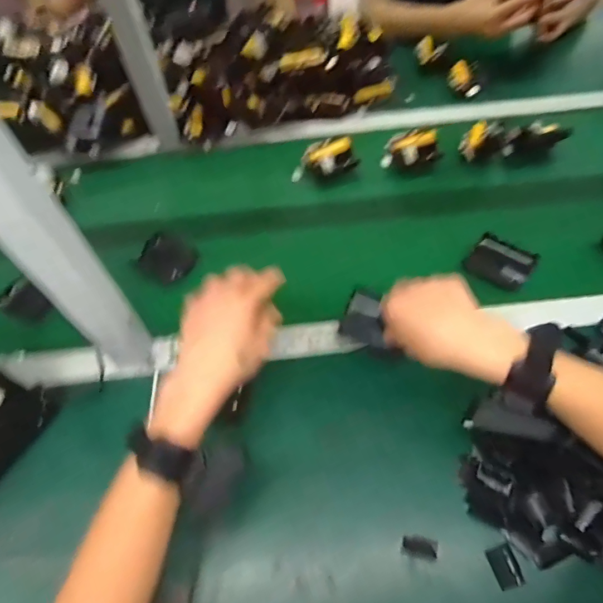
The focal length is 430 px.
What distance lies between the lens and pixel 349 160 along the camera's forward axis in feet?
2.353

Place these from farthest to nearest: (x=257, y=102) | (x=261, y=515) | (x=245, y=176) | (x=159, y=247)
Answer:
1. (x=245, y=176)
2. (x=257, y=102)
3. (x=159, y=247)
4. (x=261, y=515)

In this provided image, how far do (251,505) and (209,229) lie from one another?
15.82 inches

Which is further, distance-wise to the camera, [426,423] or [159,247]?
[159,247]

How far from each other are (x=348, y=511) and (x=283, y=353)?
0.199 m

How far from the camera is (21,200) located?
12.34 inches

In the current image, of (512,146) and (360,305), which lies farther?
(512,146)

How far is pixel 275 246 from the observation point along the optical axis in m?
0.689

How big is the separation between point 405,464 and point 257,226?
416 millimetres

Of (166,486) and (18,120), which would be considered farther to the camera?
(18,120)

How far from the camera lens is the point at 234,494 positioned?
1.530 ft

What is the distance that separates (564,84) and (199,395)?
1197mm

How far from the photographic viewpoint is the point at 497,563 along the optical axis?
387 mm

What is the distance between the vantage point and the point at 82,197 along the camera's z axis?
82.2cm

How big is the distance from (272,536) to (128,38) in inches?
26.84

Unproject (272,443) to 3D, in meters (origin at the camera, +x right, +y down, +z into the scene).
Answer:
(-0.035, 0.170, 0.508)

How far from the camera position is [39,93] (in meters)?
0.729

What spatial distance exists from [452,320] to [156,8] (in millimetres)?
842

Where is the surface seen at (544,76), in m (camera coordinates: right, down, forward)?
(0.621, -0.574, 1.077)

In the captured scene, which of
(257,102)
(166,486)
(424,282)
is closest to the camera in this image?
(166,486)

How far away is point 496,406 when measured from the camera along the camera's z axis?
390 millimetres

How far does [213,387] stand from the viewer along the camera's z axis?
0.382 m

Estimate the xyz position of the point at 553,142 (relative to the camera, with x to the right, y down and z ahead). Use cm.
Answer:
(40.9, -25.7, 68.4)
